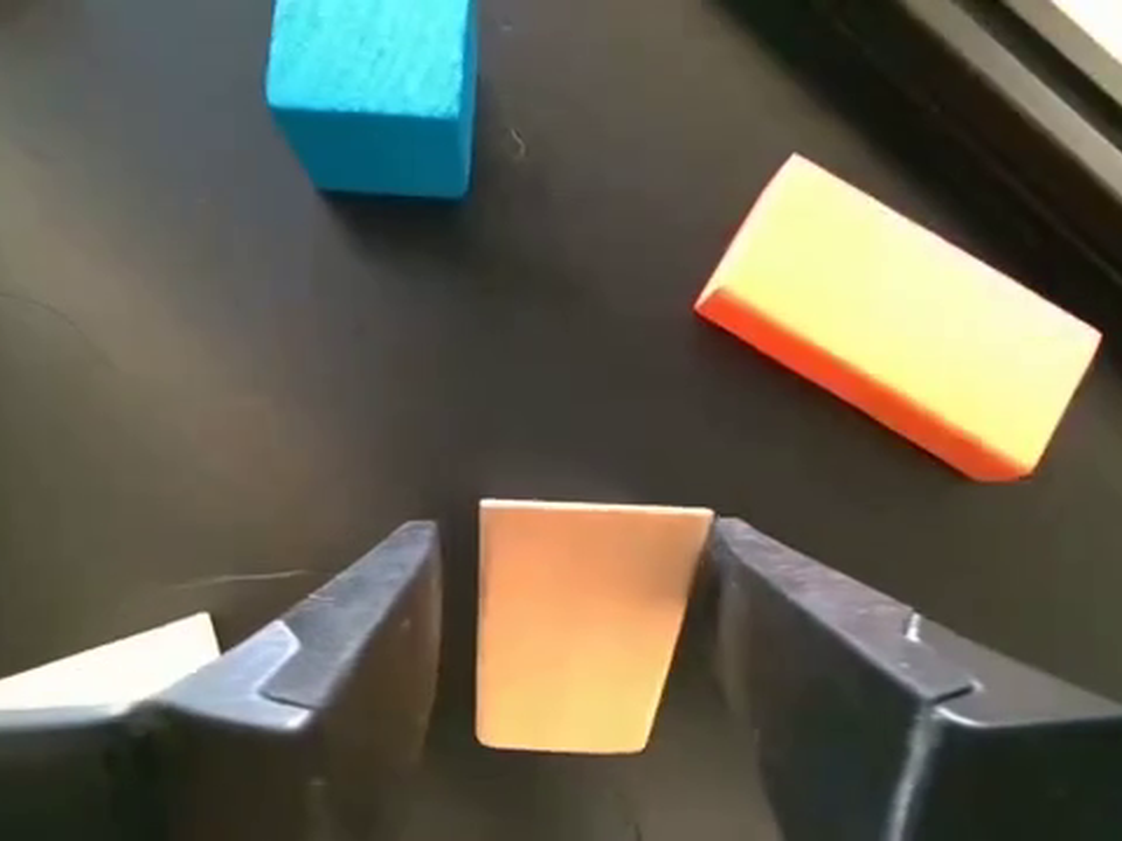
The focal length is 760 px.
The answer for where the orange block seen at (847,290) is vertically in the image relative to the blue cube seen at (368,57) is down.
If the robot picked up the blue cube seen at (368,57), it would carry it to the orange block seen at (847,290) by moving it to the right in the frame.
